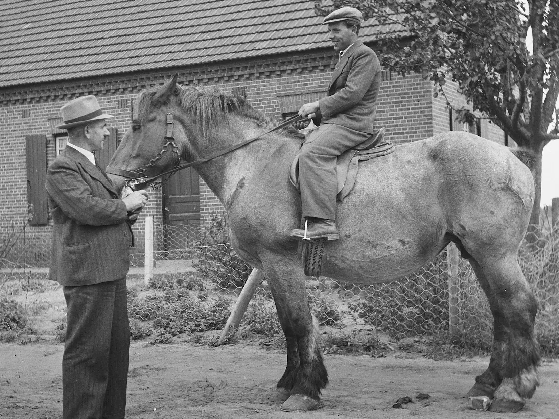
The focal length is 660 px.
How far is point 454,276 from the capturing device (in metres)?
7.16

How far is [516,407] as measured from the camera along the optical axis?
4.73 meters

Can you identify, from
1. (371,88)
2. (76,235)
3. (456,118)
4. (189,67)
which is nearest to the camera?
(76,235)

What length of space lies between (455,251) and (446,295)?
1.83 ft

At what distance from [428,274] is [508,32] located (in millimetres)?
3131

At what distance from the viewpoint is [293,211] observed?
4994 millimetres

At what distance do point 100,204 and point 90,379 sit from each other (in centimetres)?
114

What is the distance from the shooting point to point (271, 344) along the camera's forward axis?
7.55 m

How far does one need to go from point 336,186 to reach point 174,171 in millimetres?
1366

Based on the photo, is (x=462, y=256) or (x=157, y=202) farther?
(x=157, y=202)

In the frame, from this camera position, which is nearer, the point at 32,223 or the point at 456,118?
the point at 456,118

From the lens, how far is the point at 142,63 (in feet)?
51.4

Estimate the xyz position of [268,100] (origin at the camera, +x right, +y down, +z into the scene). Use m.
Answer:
(-0.25, -2.41, 14.57)

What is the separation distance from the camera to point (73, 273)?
4.19m

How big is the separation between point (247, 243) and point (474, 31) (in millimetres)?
4847

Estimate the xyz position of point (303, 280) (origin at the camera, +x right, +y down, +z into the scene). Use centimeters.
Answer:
(19, 54, 502)

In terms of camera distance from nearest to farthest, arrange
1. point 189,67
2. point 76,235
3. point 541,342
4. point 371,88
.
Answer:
point 76,235 < point 371,88 < point 541,342 < point 189,67

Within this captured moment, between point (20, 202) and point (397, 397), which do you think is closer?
point (397, 397)

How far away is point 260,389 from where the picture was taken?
221 inches

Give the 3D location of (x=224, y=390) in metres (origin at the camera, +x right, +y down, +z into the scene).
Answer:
(-0.47, 1.55, 5.58)

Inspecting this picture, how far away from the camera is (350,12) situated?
5086mm

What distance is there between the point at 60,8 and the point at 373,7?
1294cm

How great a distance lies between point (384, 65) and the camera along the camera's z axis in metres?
9.81
